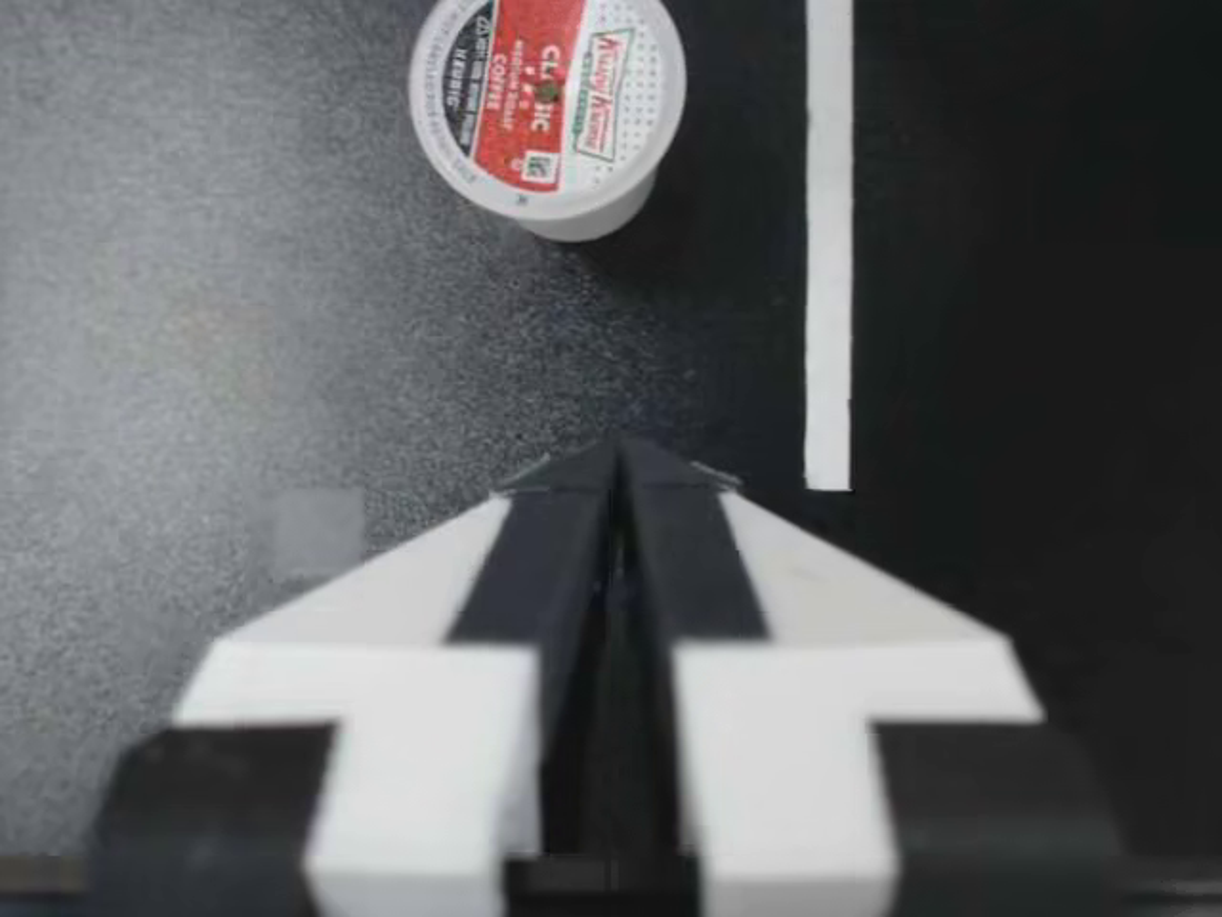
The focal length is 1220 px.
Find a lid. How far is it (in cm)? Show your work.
Pixel: (545, 100)
Opposite edges: (413, 110), (680, 110)
Size in the image = 680 − 413 = 267 px
Real size ≈ 4.8 cm
Distance from the camera = focal length × real size ÷ size in the image = 1220 × 4.8 ÷ 267 = 21.9 cm
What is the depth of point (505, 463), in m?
0.25
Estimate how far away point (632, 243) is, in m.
0.25
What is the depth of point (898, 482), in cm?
24.5
